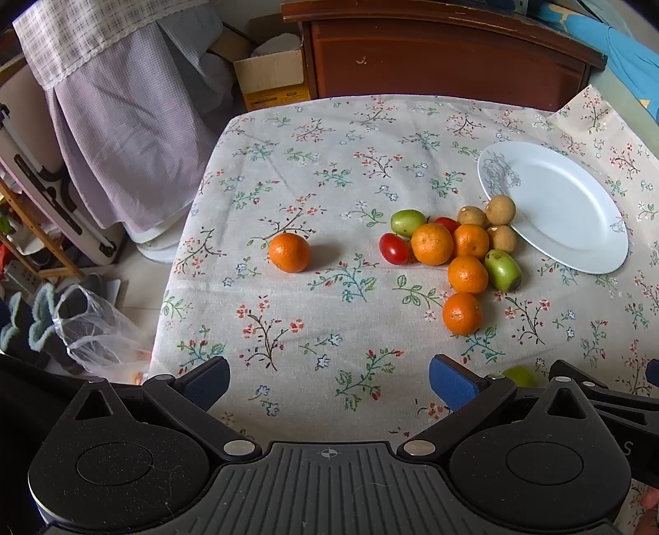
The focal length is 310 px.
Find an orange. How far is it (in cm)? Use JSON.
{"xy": [431, 240], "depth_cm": 22.6}
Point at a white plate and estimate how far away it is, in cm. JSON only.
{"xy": [568, 218], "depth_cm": 25.9}
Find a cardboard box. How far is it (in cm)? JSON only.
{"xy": [271, 80], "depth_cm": 46.5}
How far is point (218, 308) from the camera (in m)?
0.24
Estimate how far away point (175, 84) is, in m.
0.38
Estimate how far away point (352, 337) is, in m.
0.22
